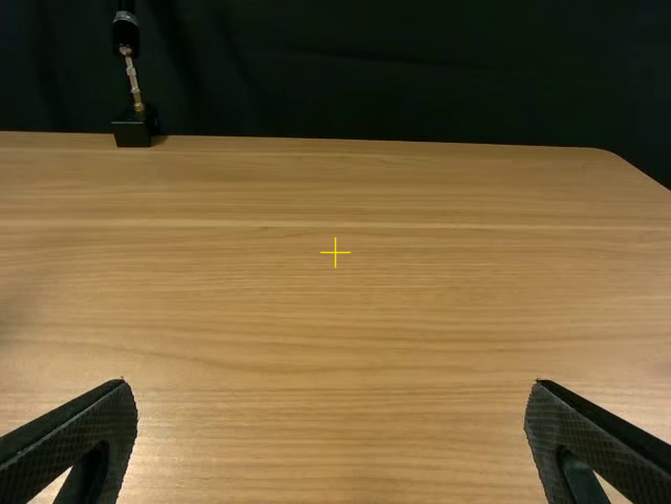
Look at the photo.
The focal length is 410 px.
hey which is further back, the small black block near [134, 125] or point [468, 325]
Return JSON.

{"value": "small black block near [134, 125]"}

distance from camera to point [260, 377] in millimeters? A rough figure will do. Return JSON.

{"value_mm": 267}

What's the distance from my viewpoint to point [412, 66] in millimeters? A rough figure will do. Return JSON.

{"value_mm": 635}

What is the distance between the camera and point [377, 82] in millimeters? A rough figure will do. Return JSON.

{"value_mm": 649}

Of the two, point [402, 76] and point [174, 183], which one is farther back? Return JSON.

{"value": "point [402, 76]"}

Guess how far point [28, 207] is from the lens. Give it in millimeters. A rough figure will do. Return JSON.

{"value_mm": 422}

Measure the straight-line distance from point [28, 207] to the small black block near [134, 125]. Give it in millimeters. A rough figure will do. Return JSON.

{"value_mm": 177}

